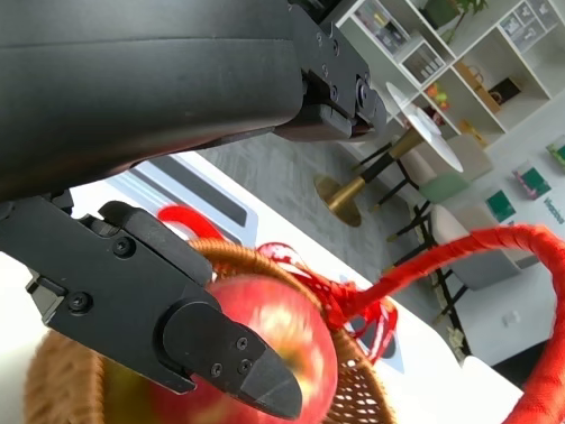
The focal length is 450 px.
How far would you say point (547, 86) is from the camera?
3.492 meters

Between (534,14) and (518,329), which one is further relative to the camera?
(534,14)

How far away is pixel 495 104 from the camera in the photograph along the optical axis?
375.2cm

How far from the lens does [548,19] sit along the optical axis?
3318mm

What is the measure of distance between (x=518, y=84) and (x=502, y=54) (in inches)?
12.61

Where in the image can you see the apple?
(310,340)

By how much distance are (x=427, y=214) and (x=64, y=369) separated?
304.5 cm

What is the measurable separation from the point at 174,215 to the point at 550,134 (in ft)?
11.864

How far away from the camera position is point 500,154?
353.4 cm

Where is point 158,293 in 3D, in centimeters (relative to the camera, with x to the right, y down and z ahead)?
(-2.6, 1.8, 9.6)

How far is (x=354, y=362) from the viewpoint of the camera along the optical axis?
25.9 cm

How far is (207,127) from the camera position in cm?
7.6

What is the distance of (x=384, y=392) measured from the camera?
254mm

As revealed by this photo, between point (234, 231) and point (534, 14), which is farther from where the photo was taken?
point (534, 14)

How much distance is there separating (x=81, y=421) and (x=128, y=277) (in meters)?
0.083

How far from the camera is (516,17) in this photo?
3328 mm

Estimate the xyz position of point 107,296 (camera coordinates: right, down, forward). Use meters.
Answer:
(-0.034, 0.017, 0.087)

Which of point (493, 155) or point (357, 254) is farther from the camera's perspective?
point (493, 155)
